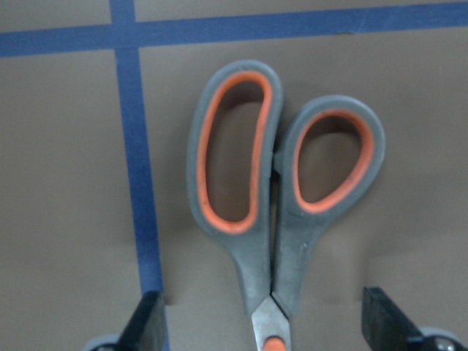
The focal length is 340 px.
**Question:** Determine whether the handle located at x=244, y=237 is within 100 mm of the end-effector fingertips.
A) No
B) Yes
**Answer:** B) Yes

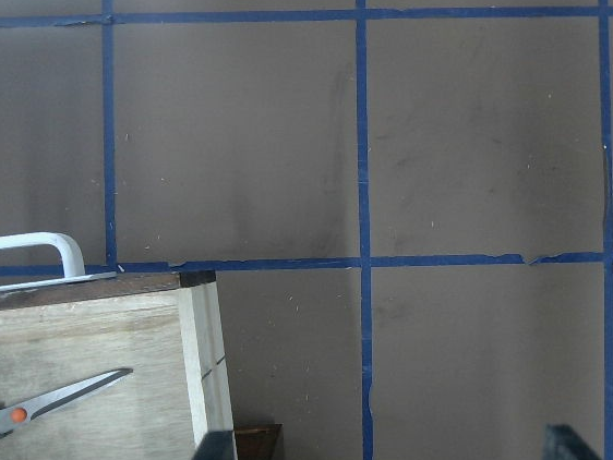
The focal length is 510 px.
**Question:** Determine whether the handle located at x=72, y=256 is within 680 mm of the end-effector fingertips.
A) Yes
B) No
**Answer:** A) Yes

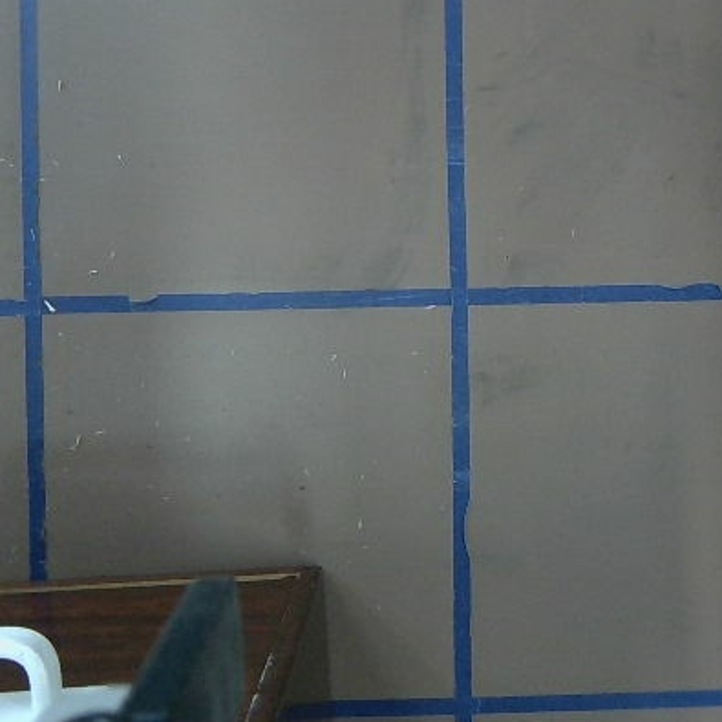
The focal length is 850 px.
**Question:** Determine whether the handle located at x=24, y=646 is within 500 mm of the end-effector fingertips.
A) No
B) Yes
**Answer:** B) Yes

